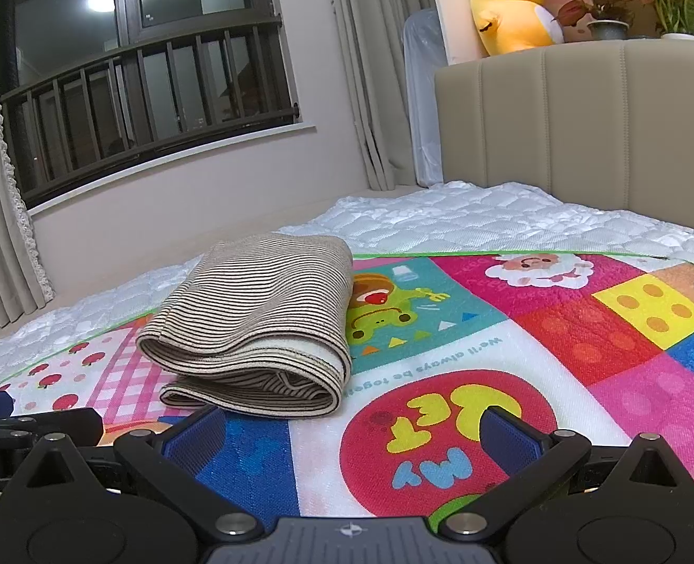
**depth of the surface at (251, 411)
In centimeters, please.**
24.6

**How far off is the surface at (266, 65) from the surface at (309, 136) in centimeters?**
37.9

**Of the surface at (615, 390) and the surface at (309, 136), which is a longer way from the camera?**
surface at (309, 136)

